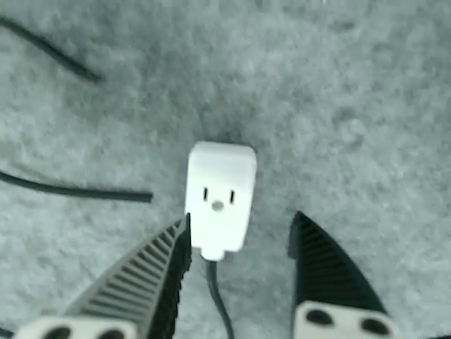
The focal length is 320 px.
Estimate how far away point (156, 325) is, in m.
0.078
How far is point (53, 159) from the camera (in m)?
0.146
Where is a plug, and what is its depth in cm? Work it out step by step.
Position in the image: (221, 169)
Opposite edges: (186, 199), (251, 205)
Size in pixels = sqrt((251 - 186)**2 + (205 - 199)**2) = 65 px
Real size ~ 2.7 cm
Depth = focal length * real size / size in pixels = 320 * 2.7 / 65 = 13.3 cm
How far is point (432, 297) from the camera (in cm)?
17.0
